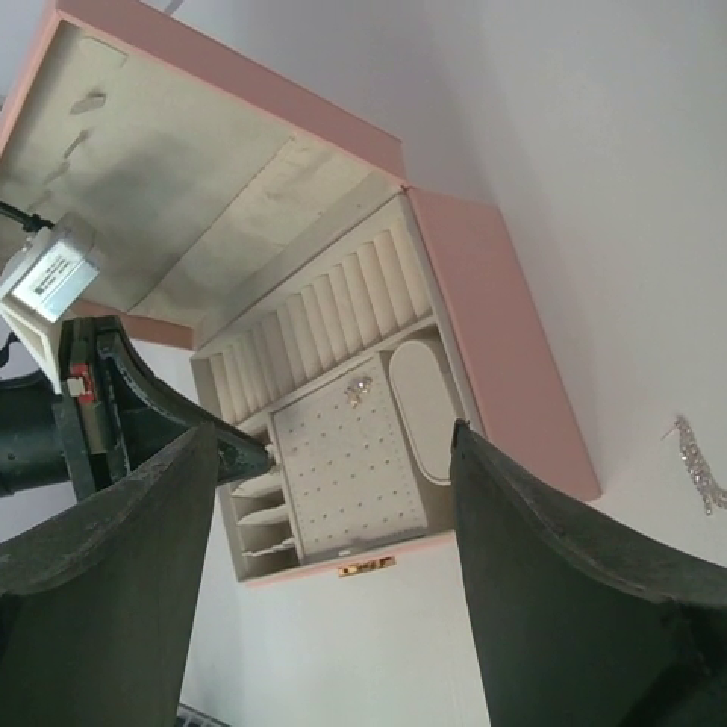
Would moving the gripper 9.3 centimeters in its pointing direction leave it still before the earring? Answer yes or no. No
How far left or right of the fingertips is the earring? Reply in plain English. My estimate is 17.3 centimeters to the right.
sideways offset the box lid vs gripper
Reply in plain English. My estimate is 8.2 centimeters to the left.
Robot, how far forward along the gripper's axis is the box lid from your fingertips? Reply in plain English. I'd say 19.5 centimeters.
